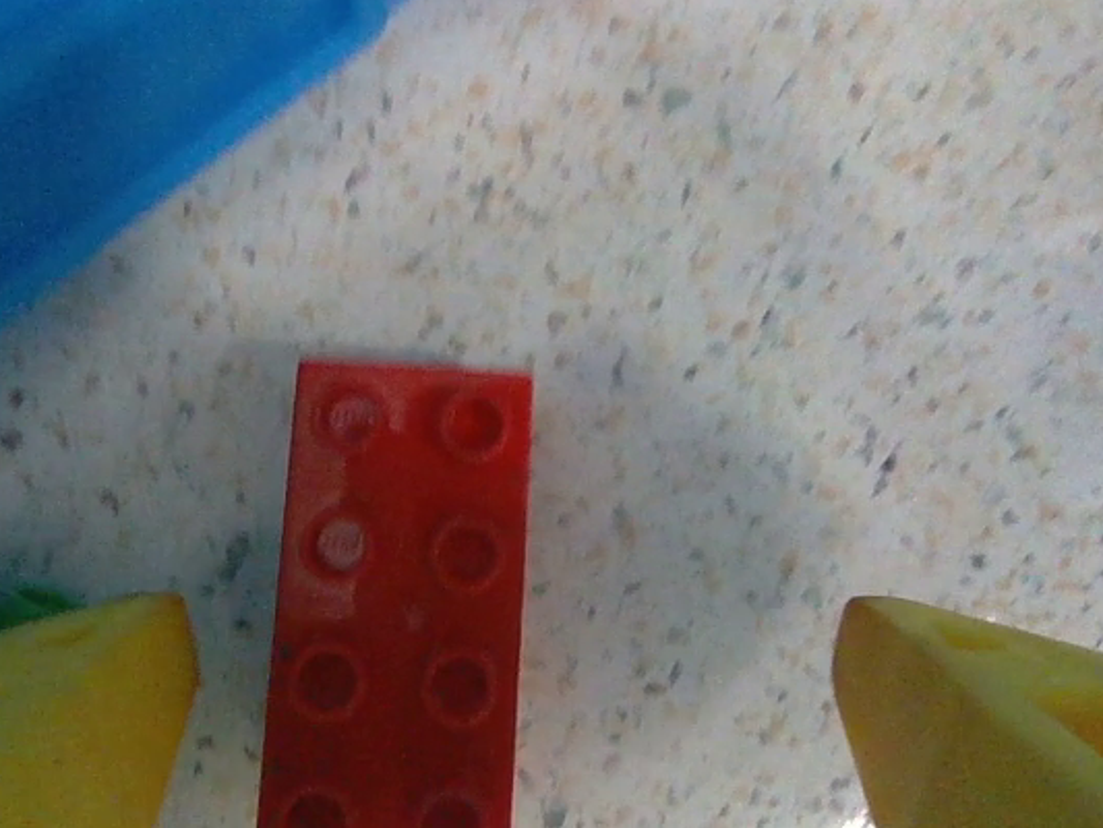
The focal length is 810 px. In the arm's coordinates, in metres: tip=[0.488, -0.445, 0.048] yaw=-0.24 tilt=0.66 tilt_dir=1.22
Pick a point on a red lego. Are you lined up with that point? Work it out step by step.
Red lego: pixel (390, 731)
Where the gripper would land if lowered straight down: (504, 628)
Offset right in the picture ≈ -0.013 m
Offset up in the picture ≈ -0.013 m
Picture right, in the arm's axes = (cos(yaw), sin(yaw)) = (cos(-0.24), sin(-0.24)) = (0.971, -0.238)
Picture up, in the arm's axes = (-sin(yaw), cos(yaw)) = (0.238, 0.971)
Move = offset right × picture right + offset up × picture up = -0.013 × (0.971, -0.238) + (-0.013) × (0.238, 0.971) = (-0.016, -0.010) m
Target = tip + move = (0.488, -0.445) + (-0.016, -0.010) = (0.472, -0.455) m
Length of the move = √((-0.016)² + (-0.010)²) = 0.019 m
Lined up (within 0.02 m)? 0.019 < 0.02, so yes
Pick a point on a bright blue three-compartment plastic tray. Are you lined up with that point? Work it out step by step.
Bright blue three-compartment plastic tray: pixel (36, 94)
Where the gripper would land if lowered straight down: (504, 628)
Offset right in the picture ≈ -0.047 m
Offset up in the picture ≈ 0.054 m
Picture right, in the arm's axes = (cos(yaw), sin(yaw)) = (cos(-0.24), sin(-0.24)) = (0.971, -0.238)
Picture up, in the arm's axes = (-sin(yaw), cos(yaw)) = (0.238, 0.971)
Move = offset right × picture right + offset up × picture up = -0.047 × (0.971, -0.238) + 0.054 × (0.238, 0.971) = (-0.033, 0.064) m
Target = tip + move = (0.488, -0.445) + (-0.033, 0.064) = (0.455, -0.381) m
Length of the move = √((-0.033)² + 0.064²) = 0.072 m
Lined up (within 0.02 m)? 0.072 ≥ 0.02, so no
